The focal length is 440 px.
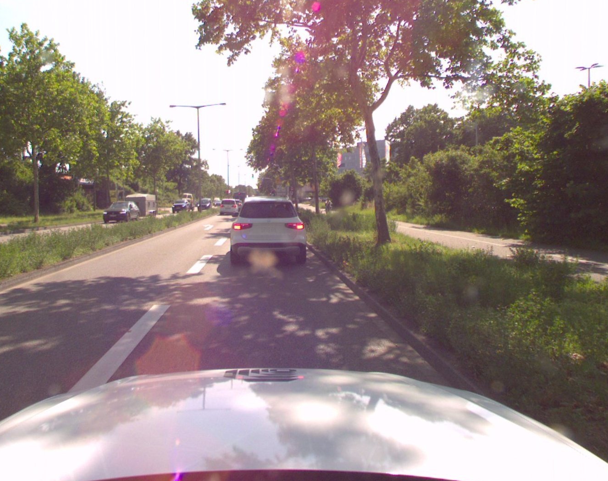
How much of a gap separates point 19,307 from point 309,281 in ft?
16.0

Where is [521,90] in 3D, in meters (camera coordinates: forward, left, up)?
(13.82, -6.39, 4.47)

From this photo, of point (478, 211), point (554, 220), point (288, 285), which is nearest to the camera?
point (288, 285)

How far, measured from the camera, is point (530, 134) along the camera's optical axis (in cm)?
1574

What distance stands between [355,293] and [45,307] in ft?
15.3

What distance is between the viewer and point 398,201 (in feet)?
115

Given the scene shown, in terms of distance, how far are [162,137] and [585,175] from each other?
5166cm

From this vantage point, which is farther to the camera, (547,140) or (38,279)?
(547,140)

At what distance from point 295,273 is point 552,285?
14.8 feet

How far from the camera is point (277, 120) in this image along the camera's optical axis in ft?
92.2

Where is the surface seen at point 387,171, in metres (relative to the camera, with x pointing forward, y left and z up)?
(68.65, -12.20, 10.35)

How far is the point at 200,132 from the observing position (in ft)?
129

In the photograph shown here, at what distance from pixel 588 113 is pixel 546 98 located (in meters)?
1.81

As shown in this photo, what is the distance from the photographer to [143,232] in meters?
17.2

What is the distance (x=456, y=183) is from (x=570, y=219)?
9864 millimetres

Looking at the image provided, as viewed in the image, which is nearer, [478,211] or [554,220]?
[554,220]

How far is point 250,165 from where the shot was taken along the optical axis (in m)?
70.2

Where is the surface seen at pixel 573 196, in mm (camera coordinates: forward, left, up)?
(13627, -7556, 1308)

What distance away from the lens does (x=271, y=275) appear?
903 cm

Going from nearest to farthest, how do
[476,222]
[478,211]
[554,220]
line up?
[554,220] → [476,222] → [478,211]

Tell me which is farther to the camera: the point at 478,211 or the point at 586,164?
the point at 478,211

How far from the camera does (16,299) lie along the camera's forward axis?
662 cm

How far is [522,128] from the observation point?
51.8 feet
